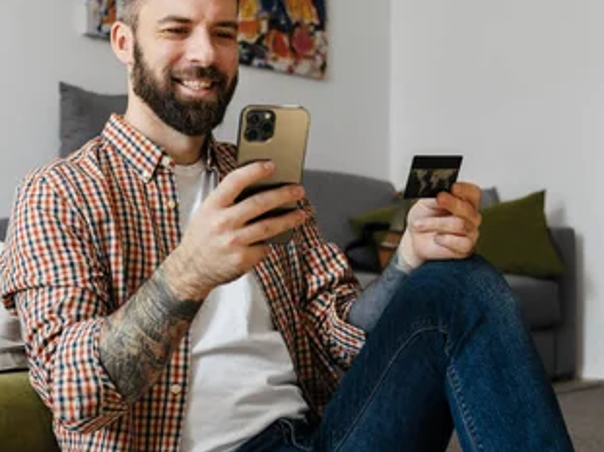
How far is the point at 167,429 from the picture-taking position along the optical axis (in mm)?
1337

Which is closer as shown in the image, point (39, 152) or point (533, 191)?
point (39, 152)

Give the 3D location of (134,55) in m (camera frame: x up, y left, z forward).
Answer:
(0.22, 0.21, 1.46)

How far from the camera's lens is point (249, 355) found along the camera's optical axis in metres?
1.43

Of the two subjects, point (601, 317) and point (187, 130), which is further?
point (601, 317)

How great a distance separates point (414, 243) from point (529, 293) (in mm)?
2772

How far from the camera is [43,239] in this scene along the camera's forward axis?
1.31m

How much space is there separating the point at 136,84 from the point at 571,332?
11.1ft

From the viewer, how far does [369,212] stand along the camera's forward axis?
4.27 m

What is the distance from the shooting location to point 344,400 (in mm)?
1396

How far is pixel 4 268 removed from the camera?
1367 millimetres

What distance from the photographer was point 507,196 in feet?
15.8

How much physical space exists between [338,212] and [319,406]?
2.60 m

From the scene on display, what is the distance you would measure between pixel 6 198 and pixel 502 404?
2658 millimetres

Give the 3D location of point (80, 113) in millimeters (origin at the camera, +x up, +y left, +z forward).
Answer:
(359, 707, 3640)

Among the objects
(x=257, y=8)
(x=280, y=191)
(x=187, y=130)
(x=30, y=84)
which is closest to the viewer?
(x=280, y=191)

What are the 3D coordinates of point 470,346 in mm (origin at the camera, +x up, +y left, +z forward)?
(-137, -192, 1287)

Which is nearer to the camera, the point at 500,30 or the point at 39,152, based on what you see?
the point at 39,152

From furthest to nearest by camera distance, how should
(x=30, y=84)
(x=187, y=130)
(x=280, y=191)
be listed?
(x=30, y=84), (x=187, y=130), (x=280, y=191)

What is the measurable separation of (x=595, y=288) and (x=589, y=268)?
0.08m

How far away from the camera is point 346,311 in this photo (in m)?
1.58

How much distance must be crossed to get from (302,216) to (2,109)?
2627 millimetres

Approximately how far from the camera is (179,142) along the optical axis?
149cm
